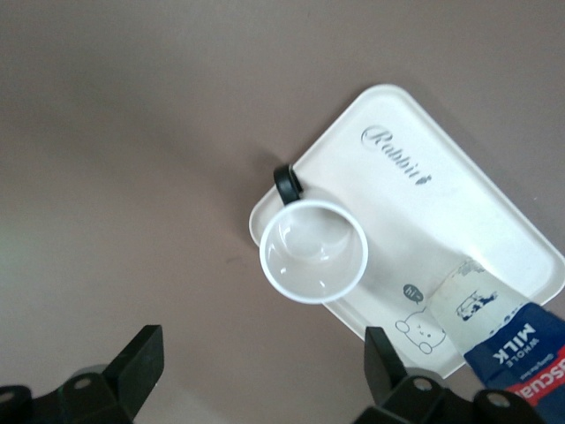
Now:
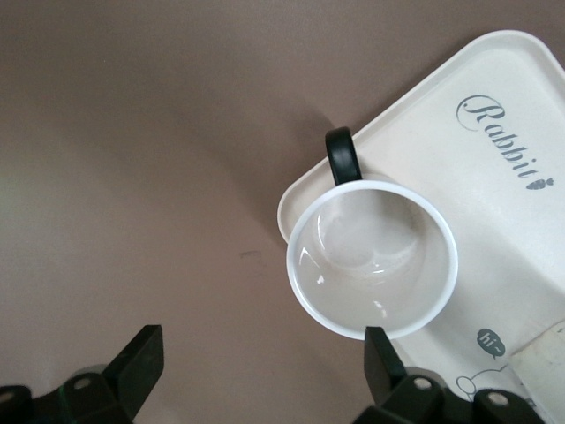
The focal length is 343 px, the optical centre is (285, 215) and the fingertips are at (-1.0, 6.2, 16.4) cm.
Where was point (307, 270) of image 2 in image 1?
[275, 263]
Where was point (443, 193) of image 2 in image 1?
[363, 194]
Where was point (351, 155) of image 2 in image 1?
[291, 183]
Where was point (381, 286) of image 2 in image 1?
[330, 267]
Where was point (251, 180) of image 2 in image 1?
[226, 204]
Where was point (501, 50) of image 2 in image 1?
[382, 96]
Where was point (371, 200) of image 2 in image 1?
[313, 210]
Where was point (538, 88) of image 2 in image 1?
[410, 118]
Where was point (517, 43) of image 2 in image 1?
[392, 91]
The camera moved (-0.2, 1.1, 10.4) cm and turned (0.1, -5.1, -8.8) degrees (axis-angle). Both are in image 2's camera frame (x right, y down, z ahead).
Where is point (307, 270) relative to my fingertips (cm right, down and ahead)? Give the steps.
Same point in image 1: (275, 263)
Lens distortion: small
Without the rotation = (275, 263) rotated by (-0.1, 5.1, 8.8) degrees = (298, 264)
Parallax in x = 298 - 307 = -9 px, too small to triangulate
Estimated depth: about 22.5 cm
Right of the camera = (x - centre x) * depth / focal length = (307 - 285) * 22.5 / 343 = 1.4 cm
Down from the camera = (y - centre y) * depth / focal length = (270 - 215) * 22.5 / 343 = 3.6 cm
From the fingertips = (right, down, depth) - fingertips = (1.4, 3.6, 22.5) - (-1.0, 6.2, 16.4) = (2.4, -2.6, 6.1) cm
Between the fingers? no
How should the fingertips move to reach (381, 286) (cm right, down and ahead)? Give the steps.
Same point in image 1: (330, 267)
Lens distortion: small
Without the rotation = (330, 267) rotated by (-0.1, 5.1, 8.8) degrees = (353, 277)
Parallax in x = 353 - 381 = -28 px
Pixels from centre = 353 - 285 = 68 px
Depth = (focal length * move right - pixels from centre * move ahead) / parallax = (343 * (-0.2) - 68 * 10.4) / (-28) = (-68.6 - 707.2) / (-28) = -775.8 / (-28) = 27.7 cm
Right of the camera = (x - centre x) * depth / focal length = (381 - 285) * 27.7 / 343 = 7.8 cm
Down from the camera = (y - centre y) * depth / focal length = (286 - 215) * 27.7 / 343 = 5.7 cm
From the fingertips = (right, down, depth) - fingertips = (7.8, 5.7, 27.7) - (-1.0, 6.2, 16.4) = (8.8, -0.5, 11.3) cm
Between the fingers? no
